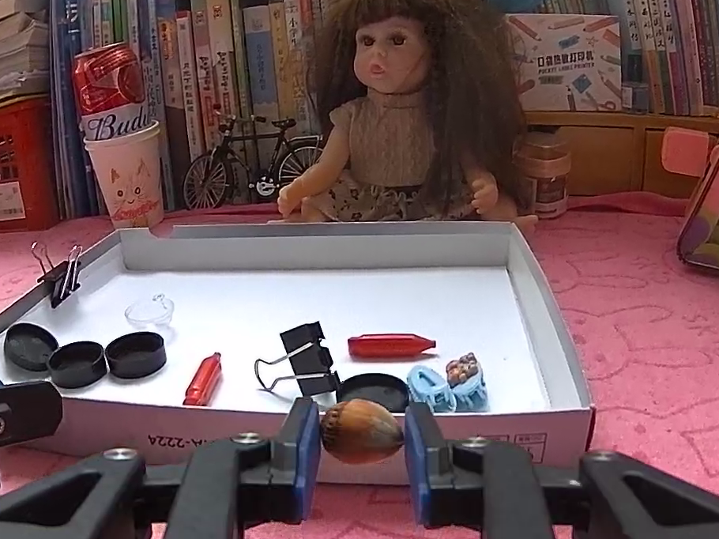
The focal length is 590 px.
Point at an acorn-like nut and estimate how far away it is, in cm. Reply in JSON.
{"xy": [363, 431], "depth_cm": 13.6}
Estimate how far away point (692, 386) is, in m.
0.26
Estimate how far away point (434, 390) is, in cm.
25.4
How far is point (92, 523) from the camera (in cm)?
6.5
